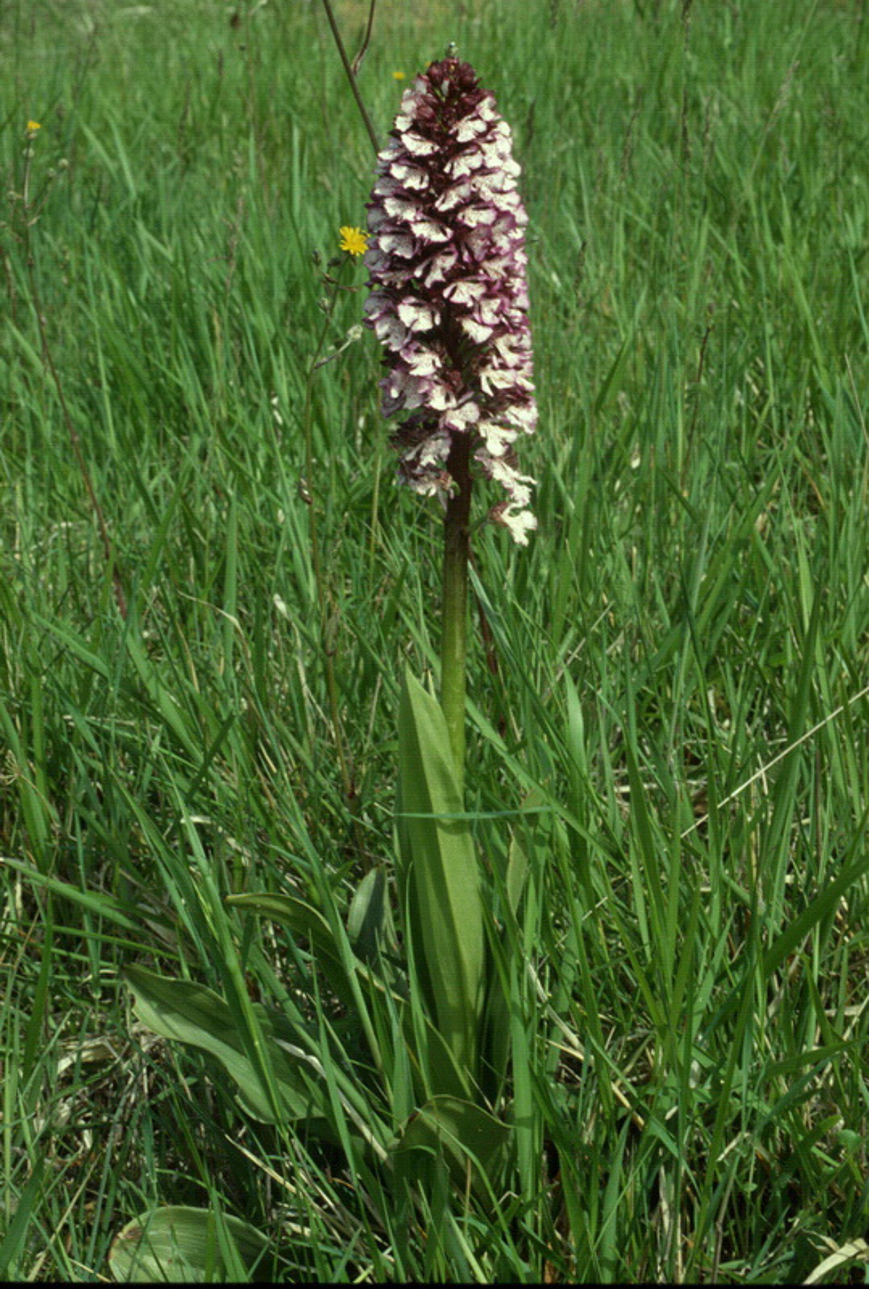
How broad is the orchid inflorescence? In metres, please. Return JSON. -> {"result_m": 0.053}
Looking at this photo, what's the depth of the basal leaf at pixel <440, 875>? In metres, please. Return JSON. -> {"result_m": 0.629}
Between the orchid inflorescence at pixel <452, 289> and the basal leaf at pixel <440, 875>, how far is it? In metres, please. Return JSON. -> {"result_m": 0.197}
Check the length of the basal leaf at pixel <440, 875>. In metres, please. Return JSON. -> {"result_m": 0.138}
